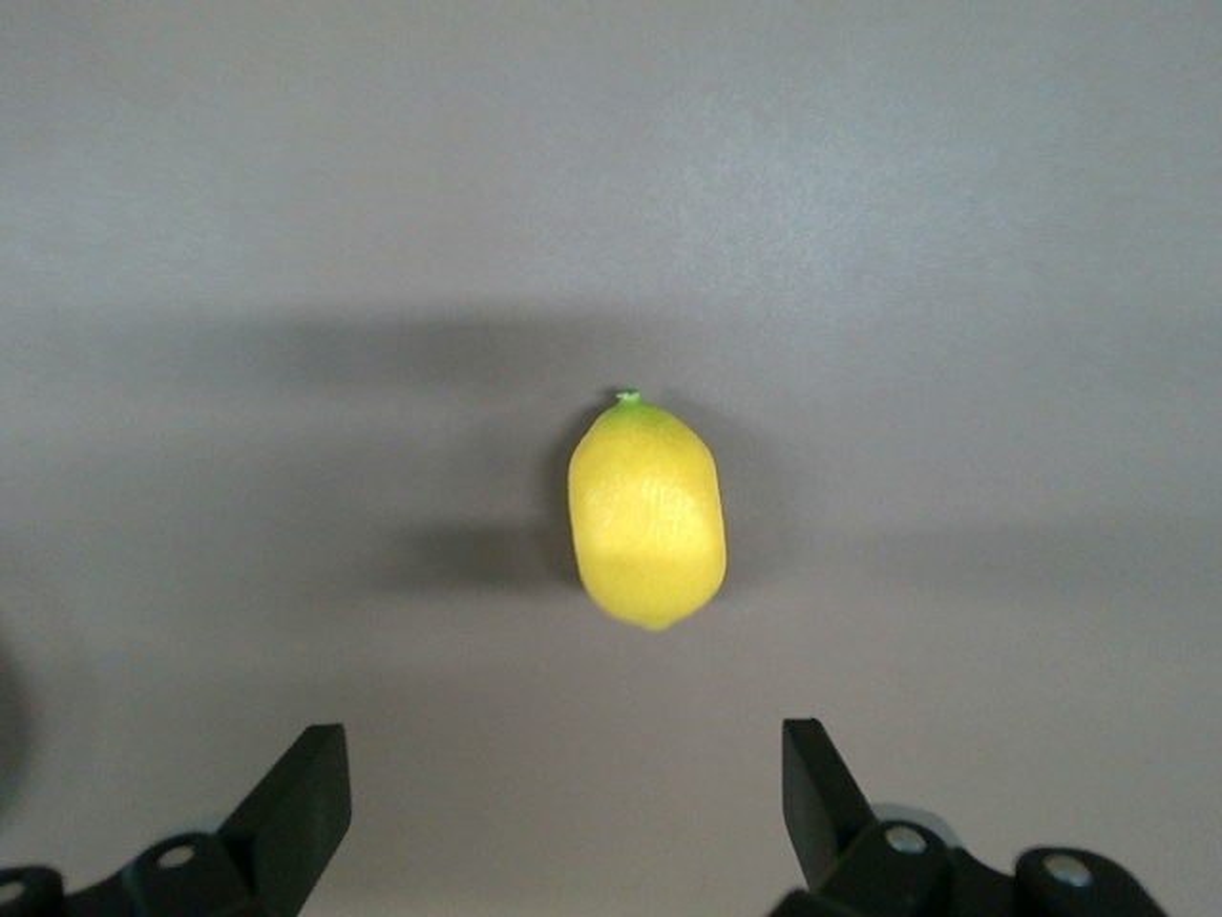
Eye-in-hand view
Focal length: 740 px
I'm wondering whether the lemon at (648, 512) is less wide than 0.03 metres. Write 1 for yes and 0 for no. 0
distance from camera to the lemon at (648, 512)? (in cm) 26.2 centimetres.
